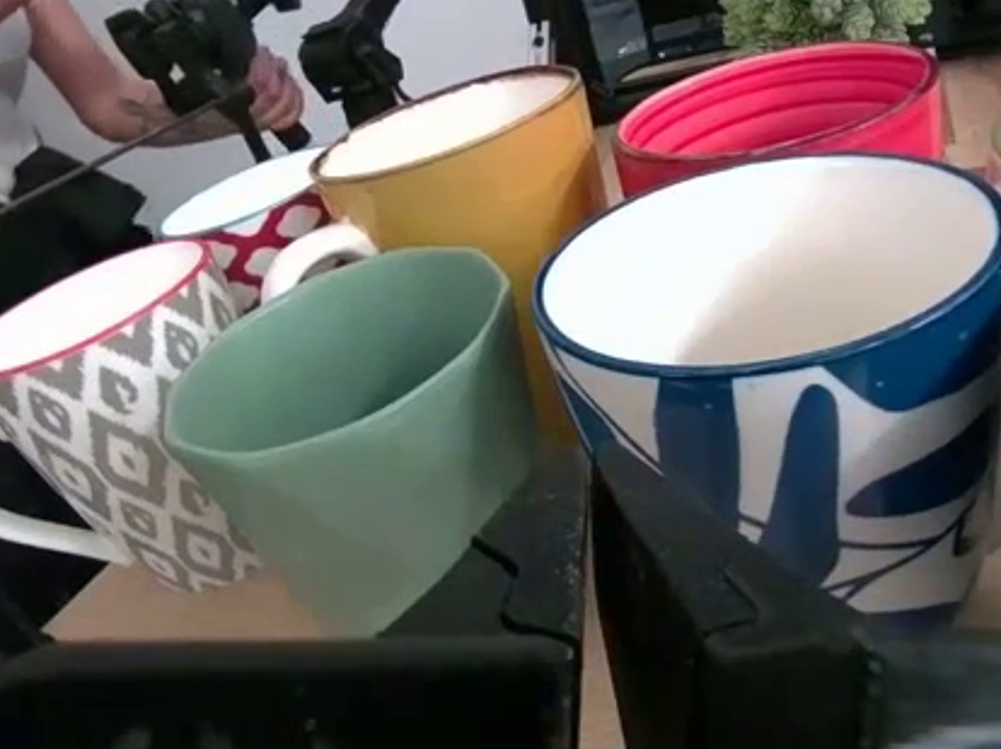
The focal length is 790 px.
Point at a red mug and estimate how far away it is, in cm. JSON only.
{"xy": [847, 95], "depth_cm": 23.7}
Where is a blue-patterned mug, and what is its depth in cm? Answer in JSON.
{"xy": [772, 305], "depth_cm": 18.2}
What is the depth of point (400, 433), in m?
0.152
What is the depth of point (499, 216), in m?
0.220
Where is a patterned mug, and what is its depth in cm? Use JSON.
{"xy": [73, 363], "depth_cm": 21.7}
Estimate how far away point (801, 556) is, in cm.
12.9
